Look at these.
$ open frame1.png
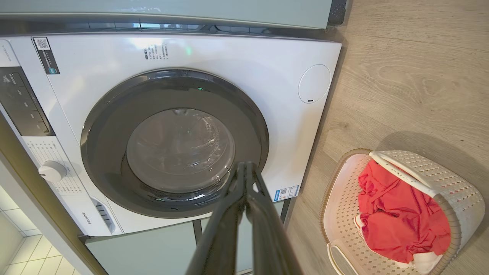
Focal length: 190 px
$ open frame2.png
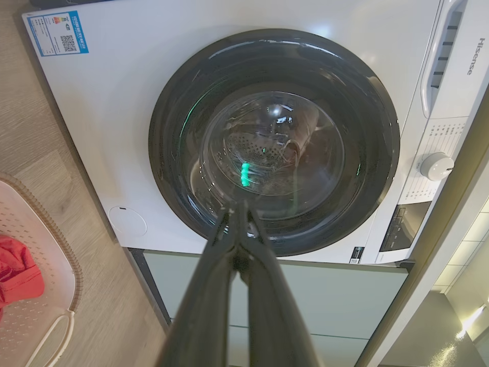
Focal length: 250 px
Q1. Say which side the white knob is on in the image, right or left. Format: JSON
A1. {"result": "right"}

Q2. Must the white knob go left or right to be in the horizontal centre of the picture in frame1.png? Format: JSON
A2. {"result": "right"}

